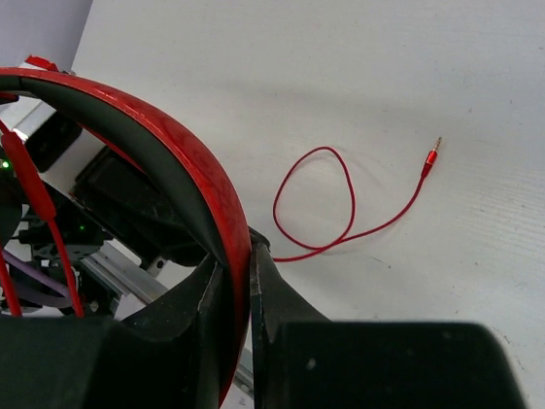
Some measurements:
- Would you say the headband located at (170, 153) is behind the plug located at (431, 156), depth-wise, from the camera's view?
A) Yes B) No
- B
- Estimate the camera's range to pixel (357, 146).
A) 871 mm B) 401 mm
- B
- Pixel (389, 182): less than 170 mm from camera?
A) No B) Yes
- A
